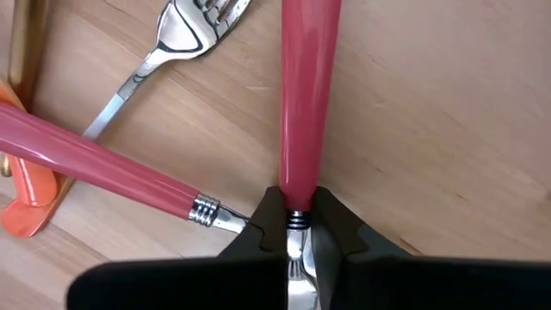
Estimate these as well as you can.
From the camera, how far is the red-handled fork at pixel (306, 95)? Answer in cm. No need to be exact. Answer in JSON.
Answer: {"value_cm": 8}
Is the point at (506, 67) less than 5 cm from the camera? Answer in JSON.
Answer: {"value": false}
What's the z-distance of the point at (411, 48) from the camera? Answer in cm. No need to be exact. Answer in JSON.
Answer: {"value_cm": 9}
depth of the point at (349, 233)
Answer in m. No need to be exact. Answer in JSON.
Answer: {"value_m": 0.07}
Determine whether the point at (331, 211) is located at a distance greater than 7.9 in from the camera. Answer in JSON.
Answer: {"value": false}
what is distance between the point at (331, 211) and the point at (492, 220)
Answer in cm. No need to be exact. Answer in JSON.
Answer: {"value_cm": 7}
